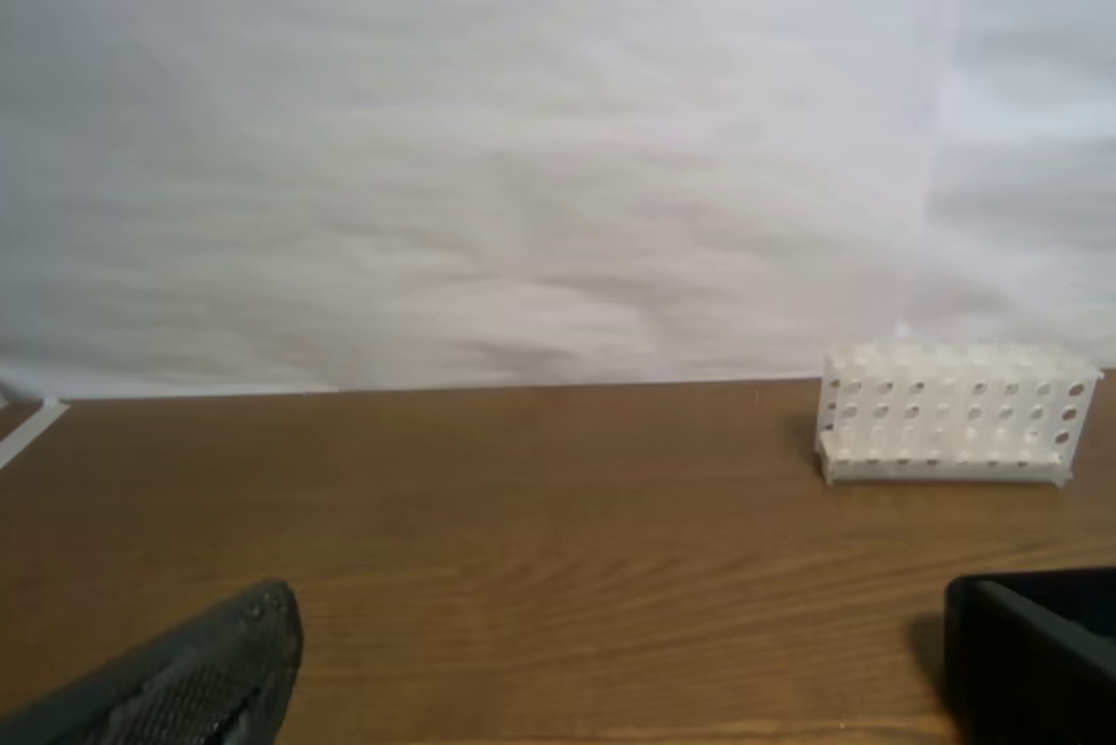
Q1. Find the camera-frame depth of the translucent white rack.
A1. 48.0cm

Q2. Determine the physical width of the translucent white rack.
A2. 9.7cm

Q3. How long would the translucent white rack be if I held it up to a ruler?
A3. 18.5cm

